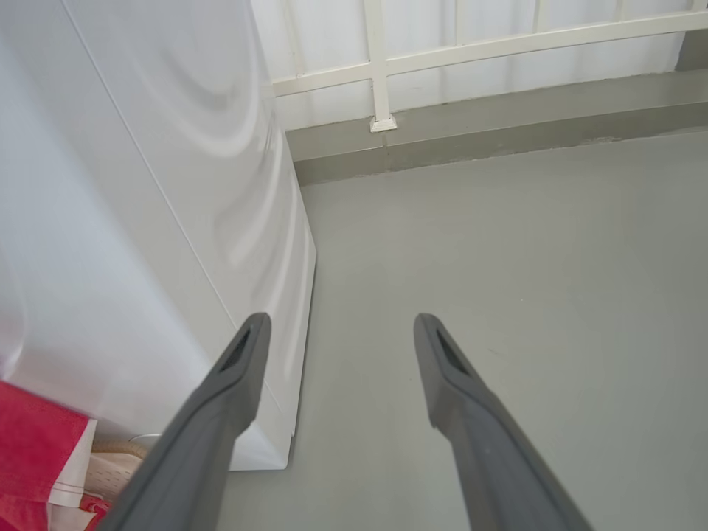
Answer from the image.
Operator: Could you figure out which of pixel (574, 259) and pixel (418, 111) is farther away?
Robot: Pixel (418, 111)
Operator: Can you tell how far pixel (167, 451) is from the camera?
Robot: 5.7 centimeters
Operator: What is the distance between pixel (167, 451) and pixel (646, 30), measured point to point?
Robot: 128.1 centimeters
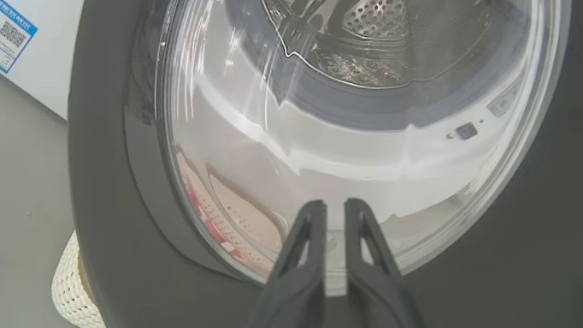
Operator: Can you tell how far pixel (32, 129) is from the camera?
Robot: 61.0 centimeters
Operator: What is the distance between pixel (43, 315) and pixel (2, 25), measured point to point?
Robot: 35.6 centimeters
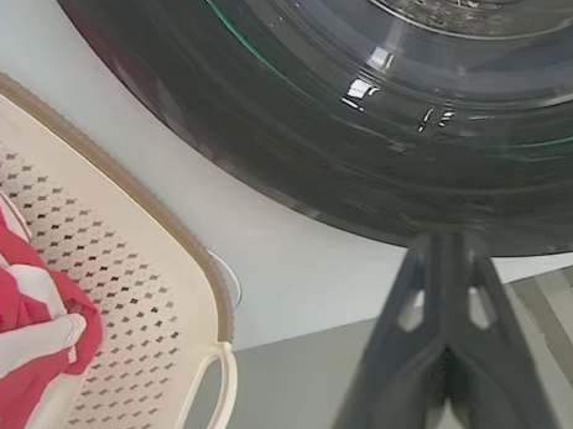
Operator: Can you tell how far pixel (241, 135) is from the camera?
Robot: 39.6 centimeters
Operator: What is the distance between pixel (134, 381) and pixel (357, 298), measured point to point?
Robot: 18.2 centimeters
